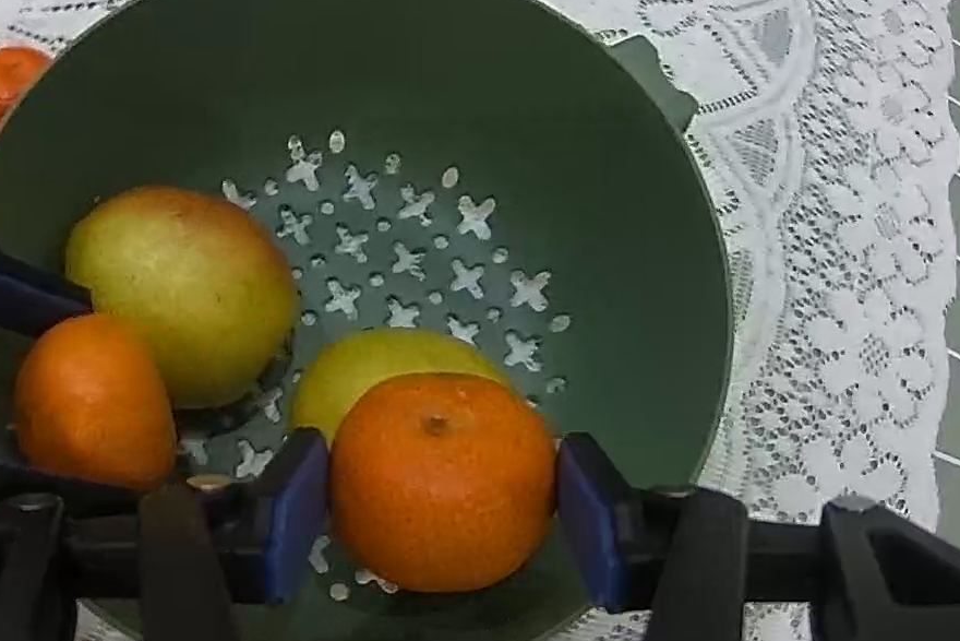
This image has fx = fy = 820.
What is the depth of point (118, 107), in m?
0.222
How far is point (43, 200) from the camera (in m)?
0.205
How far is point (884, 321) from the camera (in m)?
0.299
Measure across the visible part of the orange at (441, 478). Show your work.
Real size ≈ 4.1 cm
Opposite edges: (438, 592), (444, 373)
Size in the image = √((444 - 438)² + (592 - 373)²) = 219 px
